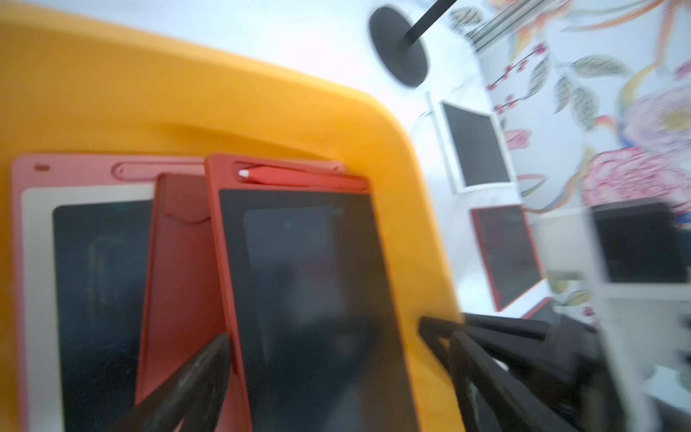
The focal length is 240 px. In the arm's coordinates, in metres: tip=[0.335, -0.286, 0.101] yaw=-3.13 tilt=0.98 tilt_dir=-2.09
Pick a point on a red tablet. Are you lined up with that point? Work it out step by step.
Red tablet: at (320, 371)
Going straight down, the gripper lands at: (299, 336)
Offset right in the picture ≈ 0.015 m
Offset up in the picture ≈ -0.016 m
Picture right, in the arm's axes = (cos(yaw), sin(yaw)) = (cos(-3.13), sin(-3.13)) = (-1.000, -0.012)
Picture up, in the arm's axes = (-sin(yaw), cos(yaw)) = (0.012, -1.000)
Move = offset right × picture right + offset up × picture up = 0.015 × (-1.000, -0.012) + (-0.016) × (0.012, -1.000) = (-0.015, 0.016) m
New position = tip + move = (0.335, -0.286) + (-0.015, 0.016) = (0.320, -0.270) m
Distance to move = √((-0.015)² + 0.016²) = 0.022 m
Lined up (within 0.02 m)? 0.022 ≥ 0.02, so no
